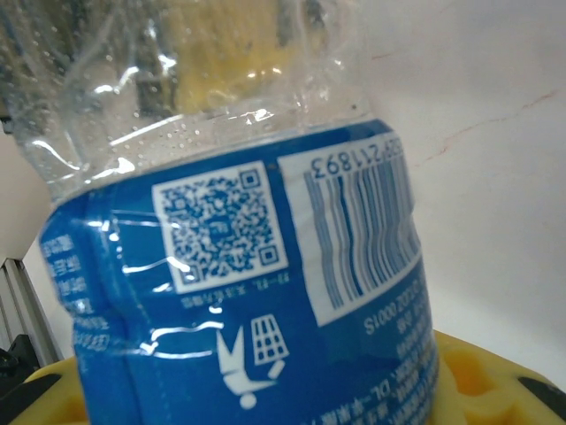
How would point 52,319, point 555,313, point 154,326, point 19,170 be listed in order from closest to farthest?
point 154,326, point 555,313, point 52,319, point 19,170

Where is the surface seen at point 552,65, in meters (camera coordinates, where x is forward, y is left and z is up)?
(0.211, -0.166, 0.090)

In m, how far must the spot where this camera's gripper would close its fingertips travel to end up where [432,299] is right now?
0.140

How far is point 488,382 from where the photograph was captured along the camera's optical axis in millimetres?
61

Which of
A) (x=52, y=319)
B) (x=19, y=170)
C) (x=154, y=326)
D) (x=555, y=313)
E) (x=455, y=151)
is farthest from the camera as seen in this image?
(x=19, y=170)

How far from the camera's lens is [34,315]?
48.2 centimetres

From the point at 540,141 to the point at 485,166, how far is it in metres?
0.031

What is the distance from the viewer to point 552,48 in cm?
21.5

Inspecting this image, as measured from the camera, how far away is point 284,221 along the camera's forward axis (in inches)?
2.17

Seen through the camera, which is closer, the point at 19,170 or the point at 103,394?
the point at 103,394

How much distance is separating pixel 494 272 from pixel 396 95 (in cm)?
14.9

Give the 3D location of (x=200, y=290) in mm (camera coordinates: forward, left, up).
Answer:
(53, 12, -12)

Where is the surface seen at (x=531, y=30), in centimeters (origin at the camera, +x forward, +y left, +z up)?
(22.7, -16.4, 12.0)

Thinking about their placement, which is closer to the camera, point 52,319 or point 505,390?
point 505,390

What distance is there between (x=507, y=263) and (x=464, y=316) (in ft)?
0.121

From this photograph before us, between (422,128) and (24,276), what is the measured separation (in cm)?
63.0

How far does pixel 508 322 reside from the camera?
177 millimetres

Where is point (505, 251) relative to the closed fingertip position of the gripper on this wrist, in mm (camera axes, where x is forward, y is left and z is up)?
(96, -122, 12)

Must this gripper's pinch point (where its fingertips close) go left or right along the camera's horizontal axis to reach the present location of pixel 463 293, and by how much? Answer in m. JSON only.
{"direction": "right", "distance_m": 0.101}

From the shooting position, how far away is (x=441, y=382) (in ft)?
0.202

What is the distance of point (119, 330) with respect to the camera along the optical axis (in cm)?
5.6

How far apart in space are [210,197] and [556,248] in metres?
0.198

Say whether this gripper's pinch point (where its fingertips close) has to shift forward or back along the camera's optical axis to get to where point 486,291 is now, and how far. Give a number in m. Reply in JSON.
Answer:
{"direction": "forward", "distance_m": 0.094}

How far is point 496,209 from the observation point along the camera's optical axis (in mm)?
200

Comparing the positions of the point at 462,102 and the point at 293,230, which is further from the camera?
the point at 462,102

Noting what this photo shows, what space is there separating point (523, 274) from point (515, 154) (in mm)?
72

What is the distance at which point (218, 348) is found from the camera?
5.3 cm
